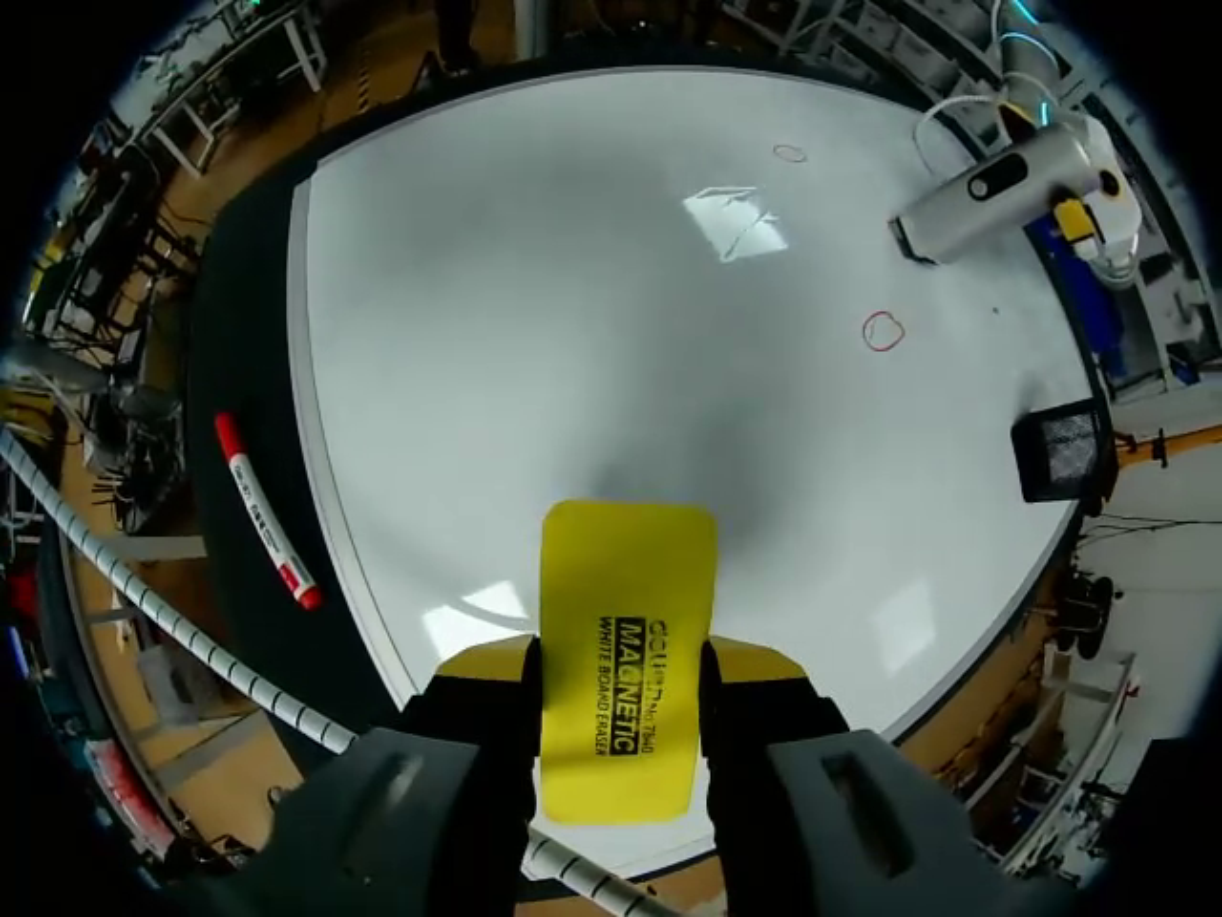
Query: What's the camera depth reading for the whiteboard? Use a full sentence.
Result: The whiteboard lies at roughly 20.2 cm from the camera.
